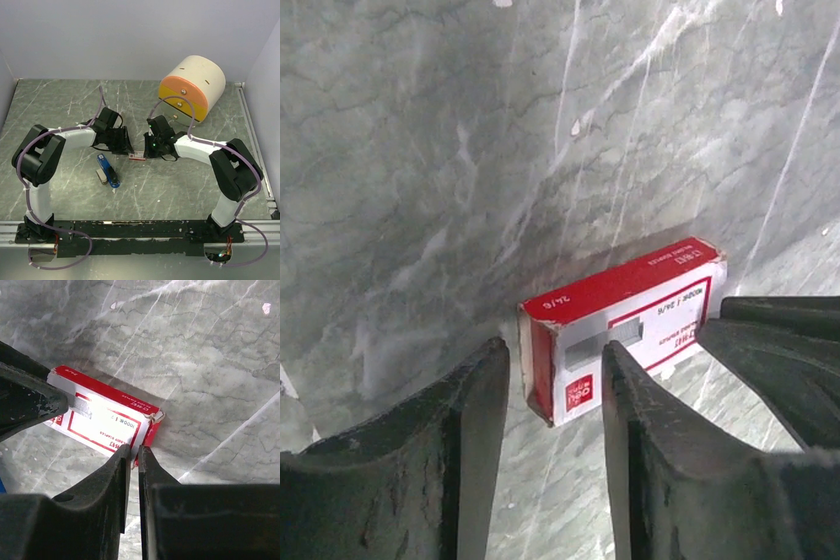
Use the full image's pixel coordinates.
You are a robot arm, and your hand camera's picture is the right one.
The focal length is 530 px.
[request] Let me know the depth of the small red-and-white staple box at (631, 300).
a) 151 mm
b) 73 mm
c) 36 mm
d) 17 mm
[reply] a
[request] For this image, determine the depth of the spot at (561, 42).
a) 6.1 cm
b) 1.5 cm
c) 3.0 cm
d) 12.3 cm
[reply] d
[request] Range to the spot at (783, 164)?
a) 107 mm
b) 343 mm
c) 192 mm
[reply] c
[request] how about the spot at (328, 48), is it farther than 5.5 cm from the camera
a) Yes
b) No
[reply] a
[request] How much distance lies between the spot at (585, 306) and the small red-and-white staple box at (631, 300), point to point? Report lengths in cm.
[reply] 1.4 cm.
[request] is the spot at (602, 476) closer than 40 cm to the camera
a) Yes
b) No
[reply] a
